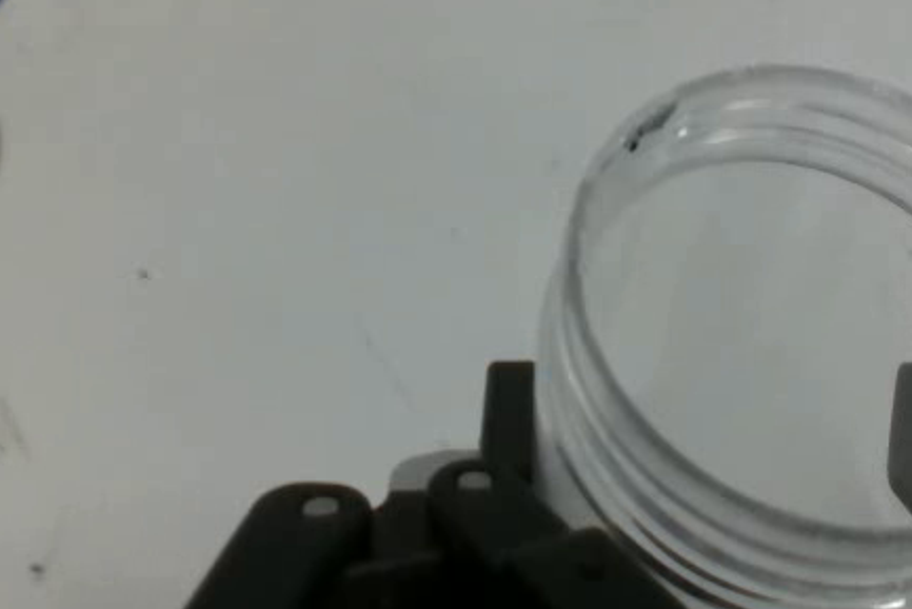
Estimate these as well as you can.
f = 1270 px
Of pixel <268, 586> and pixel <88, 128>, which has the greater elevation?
pixel <268, 586>
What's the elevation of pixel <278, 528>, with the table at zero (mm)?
251 millimetres
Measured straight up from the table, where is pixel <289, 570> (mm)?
255 millimetres
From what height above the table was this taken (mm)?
377 millimetres
